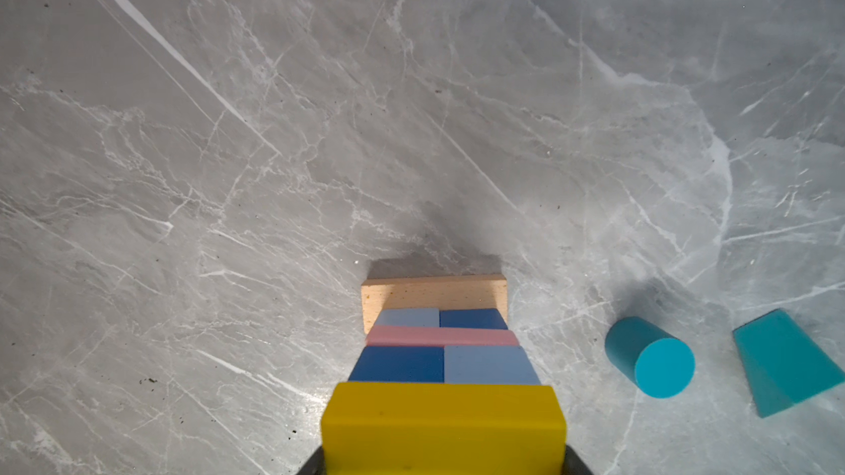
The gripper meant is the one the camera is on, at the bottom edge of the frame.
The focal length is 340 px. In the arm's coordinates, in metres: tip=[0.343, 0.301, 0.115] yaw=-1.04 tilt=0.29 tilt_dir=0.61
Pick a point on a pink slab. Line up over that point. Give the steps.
Pink slab: pixel (386, 335)
Going straight down, the gripper lands at: (440, 462)
Offset right in the picture ≈ -0.022 m
Offset up in the picture ≈ 0.019 m
Picture right, in the arm's axes = (cos(yaw), sin(yaw)) = (cos(-1.04), sin(-1.04)) = (0.506, -0.862)
Picture up, in the arm's axes = (-sin(yaw), cos(yaw)) = (0.862, 0.506)
Move = offset right × picture right + offset up × picture up = -0.022 × (0.506, -0.862) + 0.019 × (0.862, 0.506) = (0.005, 0.029) m
New position = tip + move = (0.343, 0.301) + (0.005, 0.029) = (0.348, 0.330) m
Length of the move = √(0.005² + 0.029²) = 0.029 m
Lined up already (within 0.02 m)? 0.029 ≥ 0.02, so no
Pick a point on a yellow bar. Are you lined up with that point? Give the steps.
Yellow bar: pixel (430, 449)
Going straight down, the gripper lands at: (440, 462)
Offset right in the picture ≈ -0.002 m
Offset up in the picture ≈ 0.010 m
Picture right, in the arm's axes = (cos(yaw), sin(yaw)) = (cos(-1.04), sin(-1.04)) = (0.506, -0.862)
Picture up, in the arm's axes = (-sin(yaw), cos(yaw)) = (0.862, 0.506)
Move = offset right × picture right + offset up × picture up = -0.002 × (0.506, -0.862) + 0.010 × (0.862, 0.506) = (0.008, 0.007) m
New position = tip + move = (0.343, 0.301) + (0.008, 0.007) = (0.351, 0.308) m
Length of the move = √(0.008² + 0.007²) = 0.011 m
Lined up (within 0.02 m)? 0.011 < 0.02, so yes
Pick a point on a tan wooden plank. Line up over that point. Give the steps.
Tan wooden plank: pixel (480, 292)
Going straight down, the gripper lands at: (440, 462)
Offset right in the picture ≈ 0.018 m
Offset up in the picture ≈ 0.025 m
Picture right, in the arm's axes = (cos(yaw), sin(yaw)) = (cos(-1.04), sin(-1.04)) = (0.506, -0.862)
Picture up, in the arm's axes = (-sin(yaw), cos(yaw)) = (0.862, 0.506)
Move = offset right × picture right + offset up × picture up = 0.018 × (0.506, -0.862) + 0.025 × (0.862, 0.506) = (0.031, -0.003) m
New position = tip + move = (0.343, 0.301) + (0.031, -0.003) = (0.374, 0.298) m
Length of the move = √(0.031² + (-0.003)²) = 0.031 m
Lined up already (within 0.02 m)? 0.031 ≥ 0.02, so no
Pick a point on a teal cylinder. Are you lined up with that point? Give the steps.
Teal cylinder: pixel (651, 357)
Going straight down, the gripper lands at: (440, 462)
Offset right in the picture ≈ 0.101 m
Offset up in the picture ≈ -0.002 m
Picture right, in the arm's axes = (cos(yaw), sin(yaw)) = (cos(-1.04), sin(-1.04)) = (0.506, -0.862)
Picture up, in the arm's axes = (-sin(yaw), cos(yaw)) = (0.862, 0.506)
Move = offset right × picture right + offset up × picture up = 0.101 × (0.506, -0.862) + (-0.002) × (0.862, 0.506) = (0.049, -0.088) m
New position = tip + move = (0.343, 0.301) + (0.049, -0.088) = (0.392, 0.213) m
Length of the move = √(0.049² + (-0.088)²) = 0.101 m
Lined up (within 0.02 m)? 0.101 ≥ 0.02, so no
